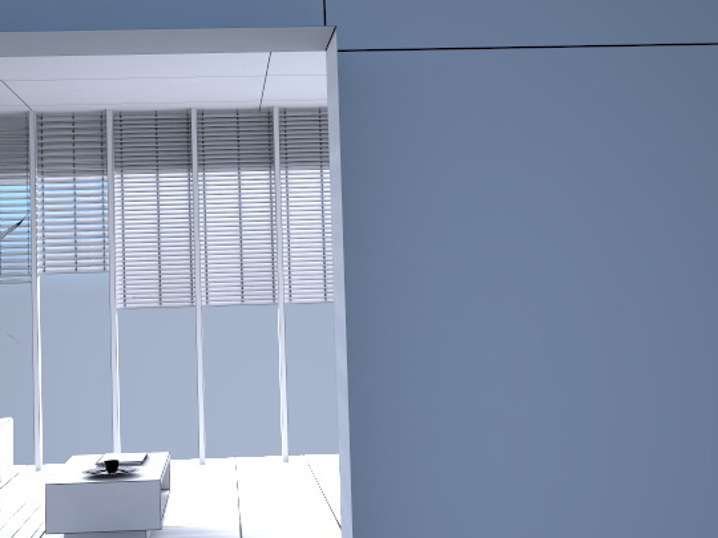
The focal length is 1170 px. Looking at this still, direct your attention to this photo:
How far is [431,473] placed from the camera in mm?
3889

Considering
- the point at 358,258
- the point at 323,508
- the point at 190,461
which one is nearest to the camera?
the point at 358,258

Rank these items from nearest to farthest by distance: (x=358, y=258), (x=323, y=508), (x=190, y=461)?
1. (x=358, y=258)
2. (x=323, y=508)
3. (x=190, y=461)

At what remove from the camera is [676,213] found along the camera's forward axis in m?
4.01

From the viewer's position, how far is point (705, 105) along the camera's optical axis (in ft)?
13.2

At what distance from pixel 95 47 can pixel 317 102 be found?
21.0ft

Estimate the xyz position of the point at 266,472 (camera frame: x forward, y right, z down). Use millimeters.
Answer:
(9433, -745, 1631)

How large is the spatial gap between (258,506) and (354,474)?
419cm

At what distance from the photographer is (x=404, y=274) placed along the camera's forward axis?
3.90 meters

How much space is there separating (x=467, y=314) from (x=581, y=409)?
49 cm

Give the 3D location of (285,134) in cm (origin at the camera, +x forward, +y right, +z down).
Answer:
(1021, -65, -118)

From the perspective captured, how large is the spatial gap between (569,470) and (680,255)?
0.81 meters

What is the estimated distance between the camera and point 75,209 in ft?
32.7

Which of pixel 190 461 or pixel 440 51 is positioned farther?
pixel 190 461

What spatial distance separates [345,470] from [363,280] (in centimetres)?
63

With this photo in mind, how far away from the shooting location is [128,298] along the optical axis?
32.8ft

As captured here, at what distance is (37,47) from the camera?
11.9 feet

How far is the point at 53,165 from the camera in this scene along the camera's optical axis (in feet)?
32.7

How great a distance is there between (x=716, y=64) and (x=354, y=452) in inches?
70.4

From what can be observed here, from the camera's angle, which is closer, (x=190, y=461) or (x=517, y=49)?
(x=517, y=49)

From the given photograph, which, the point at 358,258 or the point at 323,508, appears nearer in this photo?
the point at 358,258

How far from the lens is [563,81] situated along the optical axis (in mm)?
3975

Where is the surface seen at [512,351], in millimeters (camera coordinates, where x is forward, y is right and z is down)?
(3931, 505, 272)
